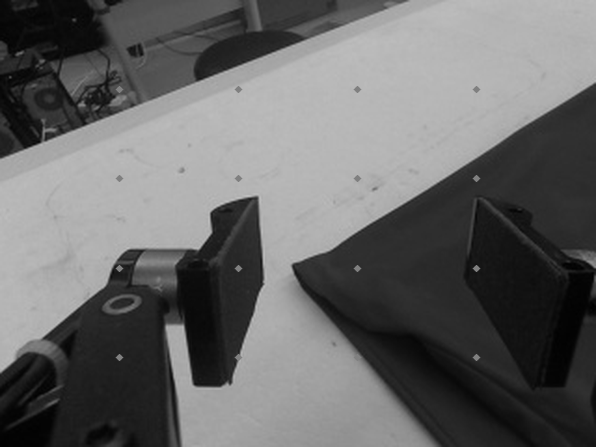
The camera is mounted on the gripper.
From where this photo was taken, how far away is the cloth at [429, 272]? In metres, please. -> 0.215
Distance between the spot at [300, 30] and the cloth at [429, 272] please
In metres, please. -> 2.202
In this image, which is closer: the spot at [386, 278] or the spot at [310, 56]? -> spot at [386, 278]
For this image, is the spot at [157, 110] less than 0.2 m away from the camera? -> No
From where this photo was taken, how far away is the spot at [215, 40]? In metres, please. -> 2.229
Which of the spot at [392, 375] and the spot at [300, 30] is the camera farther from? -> spot at [300, 30]
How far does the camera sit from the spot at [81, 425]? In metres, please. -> 0.051
